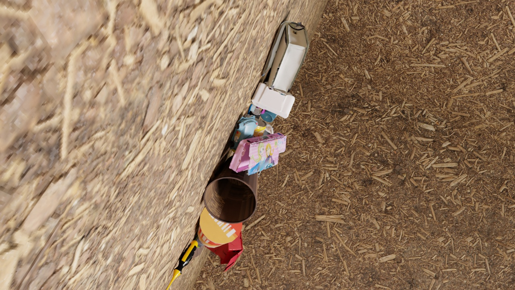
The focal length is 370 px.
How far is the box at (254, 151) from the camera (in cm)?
96.4
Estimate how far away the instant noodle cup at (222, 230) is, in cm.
110.4
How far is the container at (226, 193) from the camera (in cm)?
97.1
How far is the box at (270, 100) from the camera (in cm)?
99.3
